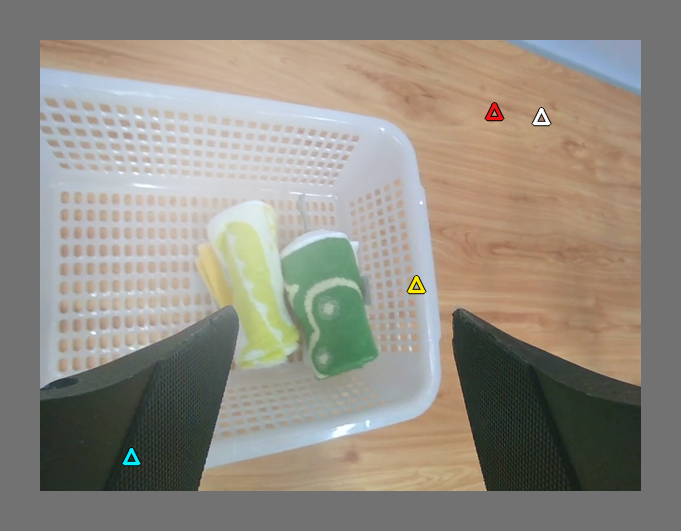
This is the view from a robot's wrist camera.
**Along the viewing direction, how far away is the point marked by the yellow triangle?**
327 millimeters

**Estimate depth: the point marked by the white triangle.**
583 millimeters

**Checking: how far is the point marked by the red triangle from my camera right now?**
543 millimeters

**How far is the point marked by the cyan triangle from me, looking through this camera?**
76 millimeters

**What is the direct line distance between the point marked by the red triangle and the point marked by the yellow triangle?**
365 millimeters

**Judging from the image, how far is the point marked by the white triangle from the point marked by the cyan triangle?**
683 millimeters

